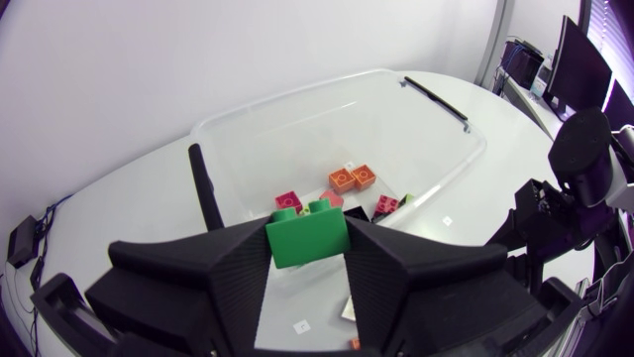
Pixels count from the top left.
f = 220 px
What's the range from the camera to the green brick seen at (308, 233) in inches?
3.3 inches
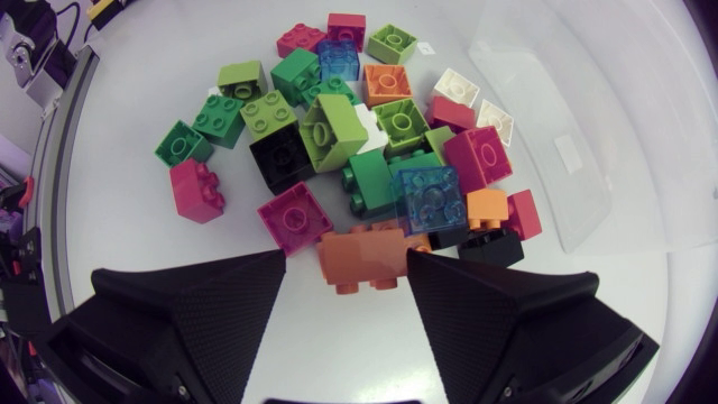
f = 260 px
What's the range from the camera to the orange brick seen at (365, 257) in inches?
3.7 inches
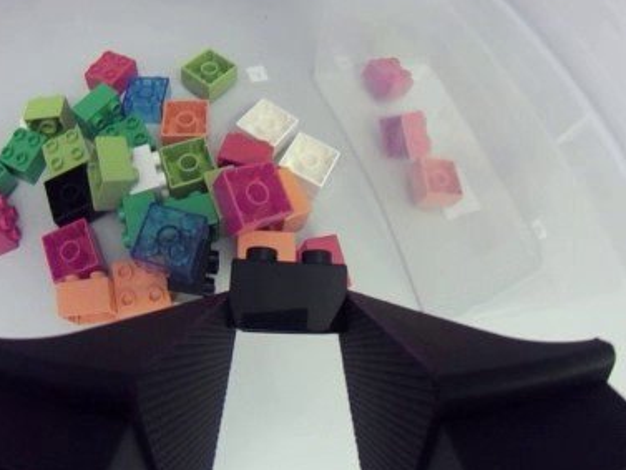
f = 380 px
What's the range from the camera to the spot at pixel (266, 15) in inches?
12.9 inches
